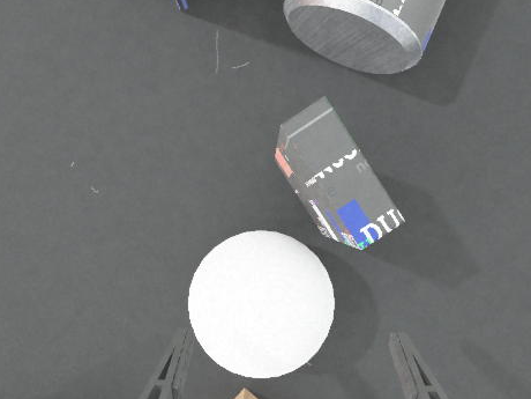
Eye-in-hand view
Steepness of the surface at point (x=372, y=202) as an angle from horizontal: 0 deg
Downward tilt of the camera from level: 88 deg
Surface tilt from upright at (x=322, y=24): 0 deg
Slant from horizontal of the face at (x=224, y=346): 37 deg
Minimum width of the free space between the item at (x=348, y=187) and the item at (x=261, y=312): 1.1 centimeters
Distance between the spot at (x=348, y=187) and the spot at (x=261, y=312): 6.4 centimeters
